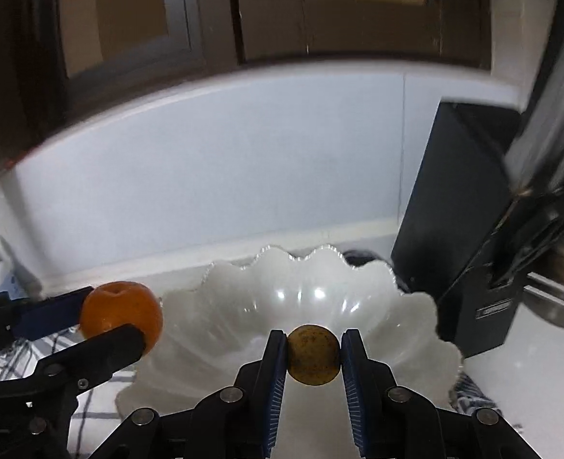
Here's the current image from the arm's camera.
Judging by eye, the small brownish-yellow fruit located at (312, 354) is 11.0 centimeters from the camera.
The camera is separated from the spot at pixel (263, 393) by 7.9 centimeters.
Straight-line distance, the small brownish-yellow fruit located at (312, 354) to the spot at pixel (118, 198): 31.7 centimeters.
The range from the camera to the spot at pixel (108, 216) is 33.7 centimeters.
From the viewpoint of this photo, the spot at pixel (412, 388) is 20.5 centimeters away.
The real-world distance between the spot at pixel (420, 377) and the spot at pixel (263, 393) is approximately 18.8 centimeters.
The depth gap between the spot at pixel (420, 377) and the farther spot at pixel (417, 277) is 8.0 centimeters.
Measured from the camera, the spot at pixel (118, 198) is 32.7 centimeters away.
